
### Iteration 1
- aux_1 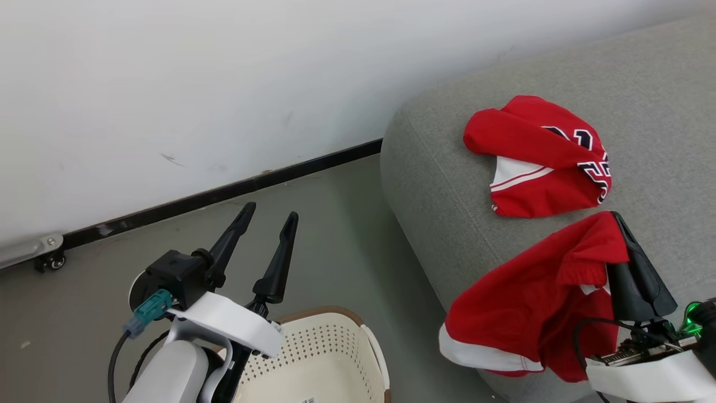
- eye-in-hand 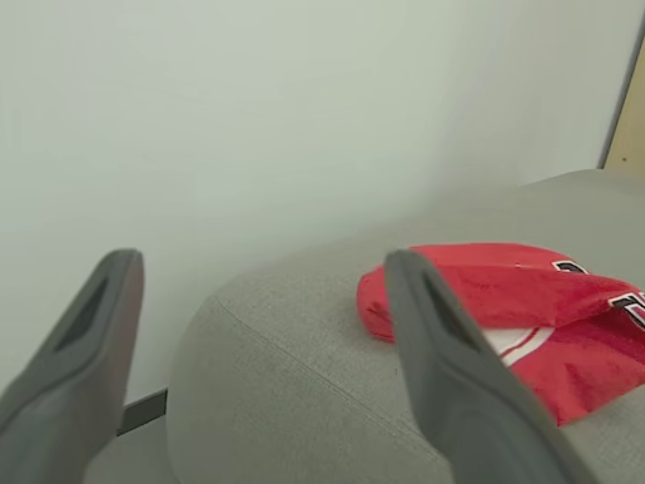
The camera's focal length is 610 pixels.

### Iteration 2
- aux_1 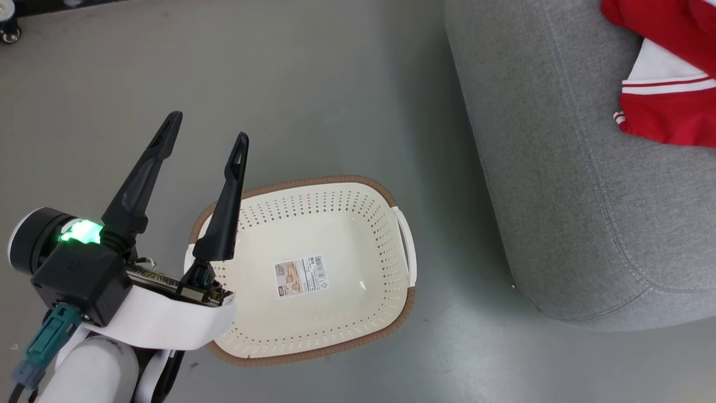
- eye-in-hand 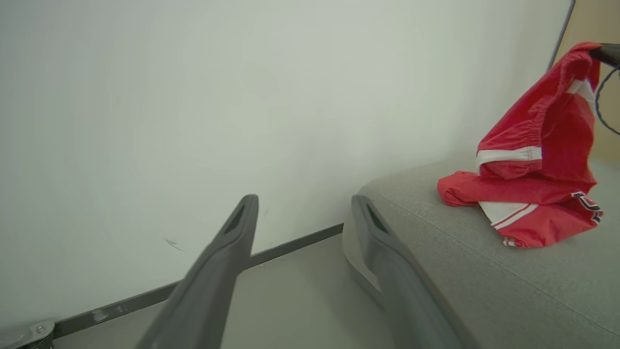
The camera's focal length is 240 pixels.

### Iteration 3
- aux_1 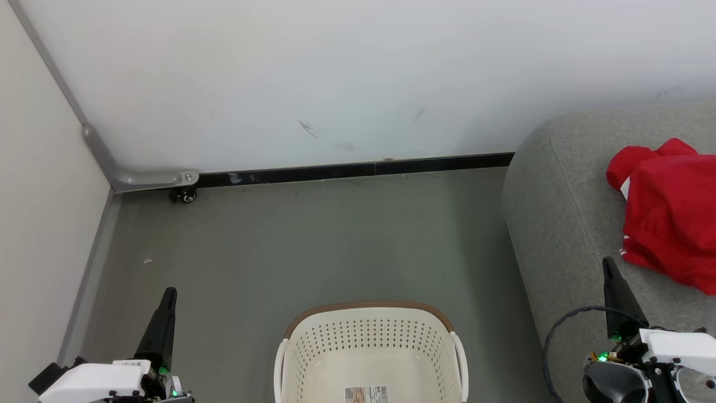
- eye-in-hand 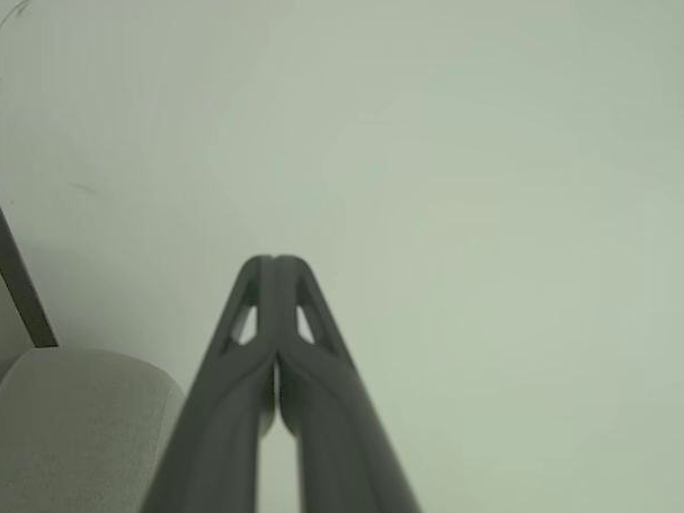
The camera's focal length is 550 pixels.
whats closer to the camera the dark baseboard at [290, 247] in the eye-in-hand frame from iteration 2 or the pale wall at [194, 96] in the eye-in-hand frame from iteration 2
Checking the dark baseboard at [290, 247] in the eye-in-hand frame from iteration 2 against the pale wall at [194, 96] in the eye-in-hand frame from iteration 2, the one with less depth is the pale wall.

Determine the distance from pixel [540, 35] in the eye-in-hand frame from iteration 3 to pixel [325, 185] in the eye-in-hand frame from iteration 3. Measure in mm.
In the real scene, pixel [540, 35] in the eye-in-hand frame from iteration 3 and pixel [325, 185] in the eye-in-hand frame from iteration 3 are separated by 347 mm, point to point.

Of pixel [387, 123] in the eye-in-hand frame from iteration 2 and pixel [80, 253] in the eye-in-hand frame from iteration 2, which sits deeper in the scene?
For pixel [387, 123] in the eye-in-hand frame from iteration 2 versus pixel [80, 253] in the eye-in-hand frame from iteration 2, the deeper object is pixel [387, 123] in the eye-in-hand frame from iteration 2.

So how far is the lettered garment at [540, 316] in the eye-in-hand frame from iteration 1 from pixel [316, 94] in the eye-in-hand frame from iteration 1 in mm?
The vector from the lettered garment at [540, 316] in the eye-in-hand frame from iteration 1 to pixel [316, 94] in the eye-in-hand frame from iteration 1 has a length of 569 mm.

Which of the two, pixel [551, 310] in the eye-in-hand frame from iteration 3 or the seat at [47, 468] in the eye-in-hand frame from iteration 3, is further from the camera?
Of pixel [551, 310] in the eye-in-hand frame from iteration 3 and the seat at [47, 468] in the eye-in-hand frame from iteration 3, the one with the larger depth is pixel [551, 310] in the eye-in-hand frame from iteration 3.

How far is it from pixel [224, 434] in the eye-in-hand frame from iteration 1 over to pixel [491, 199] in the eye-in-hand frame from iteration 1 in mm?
Pixel [491, 199] in the eye-in-hand frame from iteration 1 lies at a distance from pixel [224, 434] in the eye-in-hand frame from iteration 1 of about 577 mm.

